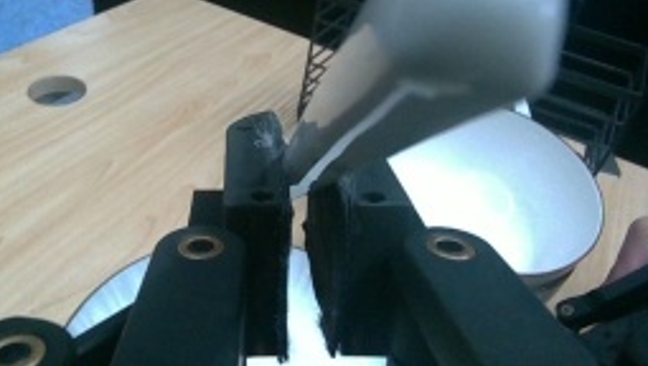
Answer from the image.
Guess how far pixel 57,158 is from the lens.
Seen from the camera, pixel 57,158 lies at a depth of 38.2 cm.
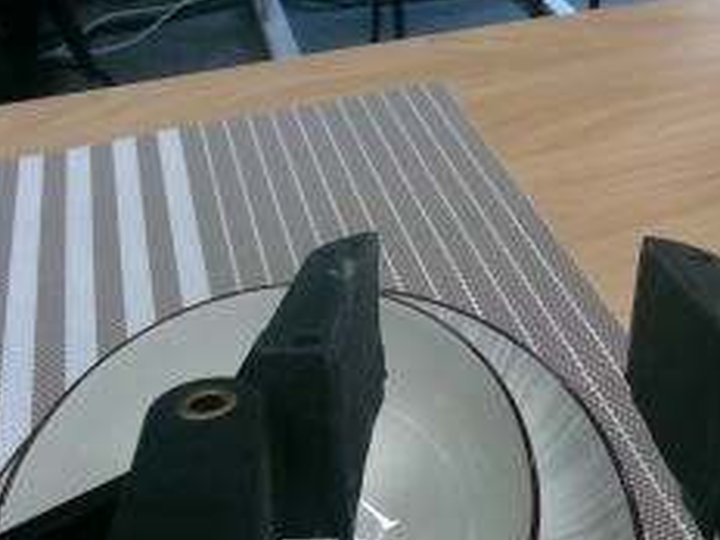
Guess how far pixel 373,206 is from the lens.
Seen from the camera, pixel 373,206 lies at a depth of 32.4 cm.
